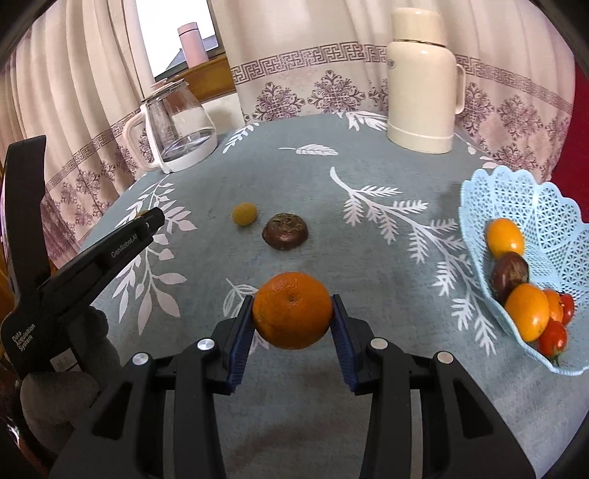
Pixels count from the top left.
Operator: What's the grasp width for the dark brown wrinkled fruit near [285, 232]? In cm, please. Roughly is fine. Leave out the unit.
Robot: 4
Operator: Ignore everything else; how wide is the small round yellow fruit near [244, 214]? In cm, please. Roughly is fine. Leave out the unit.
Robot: 3
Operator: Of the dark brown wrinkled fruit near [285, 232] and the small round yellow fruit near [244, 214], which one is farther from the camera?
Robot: small round yellow fruit
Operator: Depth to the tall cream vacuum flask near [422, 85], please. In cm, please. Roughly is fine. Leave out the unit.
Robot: 23
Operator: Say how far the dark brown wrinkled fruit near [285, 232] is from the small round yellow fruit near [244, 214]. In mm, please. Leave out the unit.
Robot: 63
